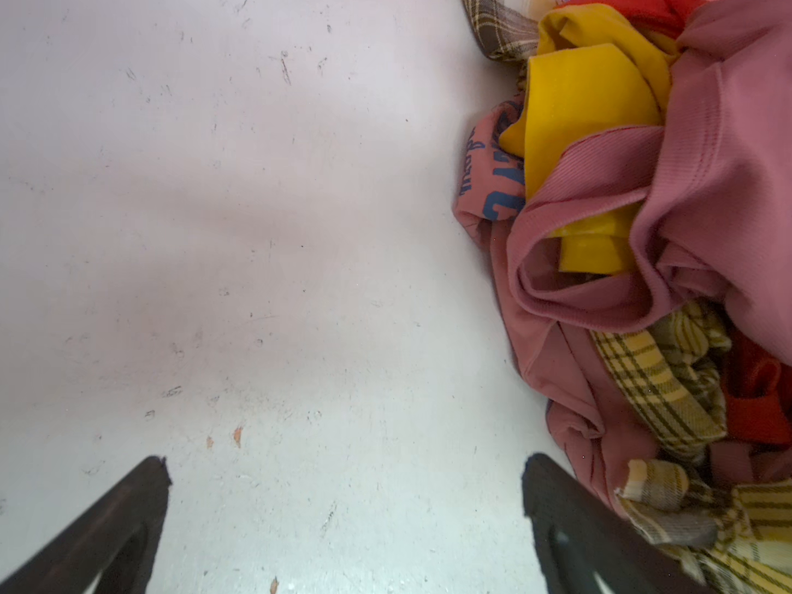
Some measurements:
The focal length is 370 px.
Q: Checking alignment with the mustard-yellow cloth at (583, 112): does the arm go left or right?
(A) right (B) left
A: (A)
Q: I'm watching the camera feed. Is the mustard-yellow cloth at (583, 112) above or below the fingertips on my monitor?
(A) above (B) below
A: (A)
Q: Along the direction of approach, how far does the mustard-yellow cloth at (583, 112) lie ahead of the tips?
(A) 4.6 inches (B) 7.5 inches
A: (B)
